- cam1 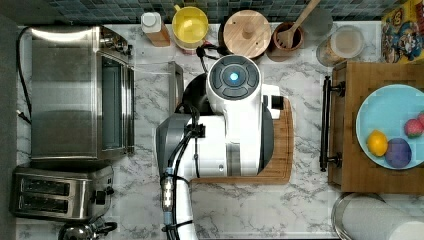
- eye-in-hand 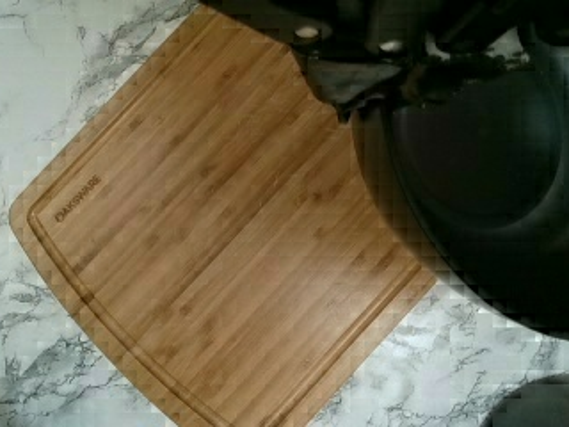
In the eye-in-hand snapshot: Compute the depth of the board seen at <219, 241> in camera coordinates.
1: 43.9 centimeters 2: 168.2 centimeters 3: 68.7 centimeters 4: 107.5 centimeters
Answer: 1
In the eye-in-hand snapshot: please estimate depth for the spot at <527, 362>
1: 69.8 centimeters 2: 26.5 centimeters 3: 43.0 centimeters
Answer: 3
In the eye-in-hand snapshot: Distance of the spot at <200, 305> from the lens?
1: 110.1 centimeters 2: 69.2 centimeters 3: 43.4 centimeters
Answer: 3
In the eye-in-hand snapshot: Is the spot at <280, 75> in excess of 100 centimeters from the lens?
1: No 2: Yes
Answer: 1
